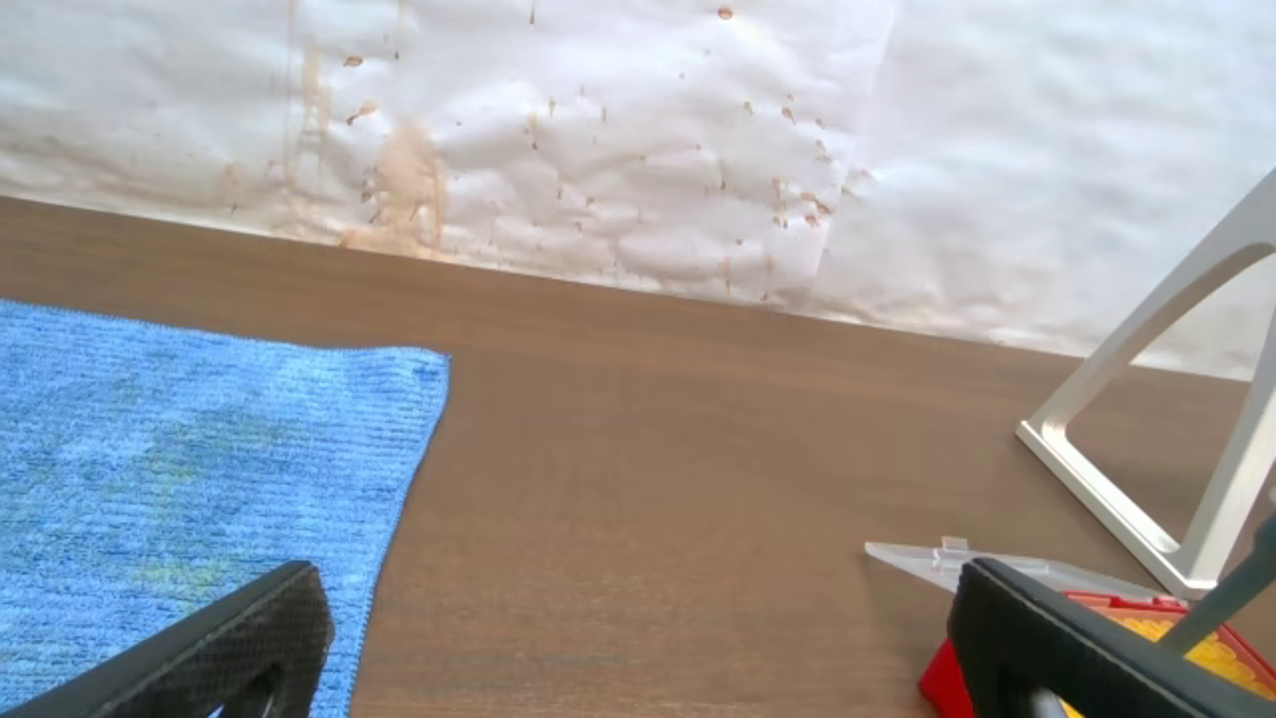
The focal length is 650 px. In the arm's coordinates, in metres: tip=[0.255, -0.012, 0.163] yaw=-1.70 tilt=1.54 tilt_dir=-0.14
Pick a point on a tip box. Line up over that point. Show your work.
Tip box: at (1163, 623)
Where the gripper would land: below the image
Offset right in the image ≈ 0.255 m
Offset up in the image ≈ 0.139 m
Image right, in the arm's axes = (cos(yaw), sin(yaw)) = (cos(-1.70), sin(-1.70)) = (-0.129, -0.992)
Image up, in the arm's axes = (-sin(yaw), cos(yaw)) = (0.992, -0.129)
Move = offset right × image right + offset up × image up = 0.255 × (-0.129, -0.992) + 0.139 × (0.992, -0.129) = (0.105, -0.271) m
New position = tip + move = (0.255, -0.012) + (0.105, -0.271) = (0.360, -0.283) m
Distance to move = √(0.105² + (-0.271)²) = 0.291 m
Lined up before moving (within 0.02 m)? 0.291 ≥ 0.02, so no
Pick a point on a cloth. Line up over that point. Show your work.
Cloth: at (180, 497)
Where the gripper would land: below the image
Offset right in the image ≈ -0.192 m
Offset up in the image ≈ 0.157 m
Image right, in the arm's axes = (cos(yaw), sin(yaw)) = (cos(-1.70), sin(-1.70)) = (-0.129, -0.992)
Image up, in the arm's axes = (-sin(yaw), cos(yaw)) = (0.992, -0.129)
Move = offset right × image right + offset up × image up = -0.192 × (-0.129, -0.992) + 0.157 × (0.992, -0.129) = (0.181, 0.170) m
New position = tip + move = (0.255, -0.012) + (0.181, 0.170) = (0.436, 0.158) m
Distance to move = √(0.181² + 0.170²) = 0.248 m
Lined up before moving (within 0.02 m)? 0.248 ≥ 0.02, so no
